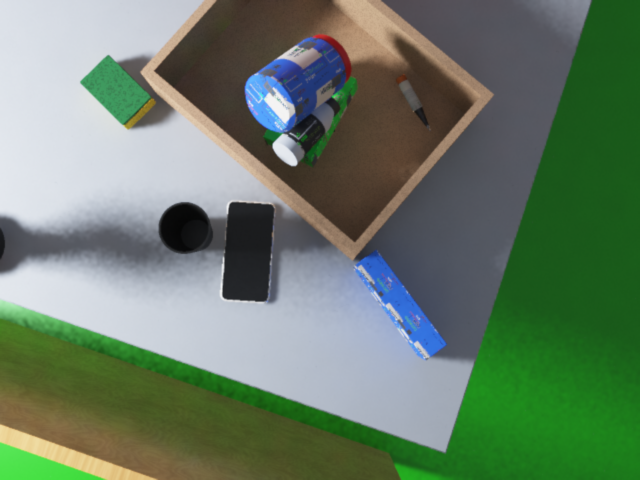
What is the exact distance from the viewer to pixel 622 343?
1.912m

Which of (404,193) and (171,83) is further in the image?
(171,83)

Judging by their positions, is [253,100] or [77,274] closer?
[253,100]

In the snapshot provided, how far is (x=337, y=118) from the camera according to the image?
120.6 centimetres

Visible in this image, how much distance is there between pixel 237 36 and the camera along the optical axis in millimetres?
1273

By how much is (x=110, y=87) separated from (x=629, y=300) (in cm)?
130.8

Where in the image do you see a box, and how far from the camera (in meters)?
[399, 305], 1.147 meters

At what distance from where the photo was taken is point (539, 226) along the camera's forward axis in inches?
76.19

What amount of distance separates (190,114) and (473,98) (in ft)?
1.333

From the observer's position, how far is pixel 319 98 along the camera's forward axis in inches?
43.29

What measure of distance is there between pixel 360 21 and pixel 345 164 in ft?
0.725

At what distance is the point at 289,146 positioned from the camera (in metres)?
1.122

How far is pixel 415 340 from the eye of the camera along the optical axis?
114.3 cm

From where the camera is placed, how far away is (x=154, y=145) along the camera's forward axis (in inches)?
49.70

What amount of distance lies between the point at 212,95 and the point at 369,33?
263 millimetres

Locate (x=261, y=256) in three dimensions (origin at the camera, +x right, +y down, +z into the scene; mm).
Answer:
(-89, 25, 1240)

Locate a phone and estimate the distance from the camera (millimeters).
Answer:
(248, 251), 1240 millimeters

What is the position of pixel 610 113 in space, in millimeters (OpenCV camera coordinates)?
(698, -304, 1957)

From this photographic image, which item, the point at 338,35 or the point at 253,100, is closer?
the point at 253,100
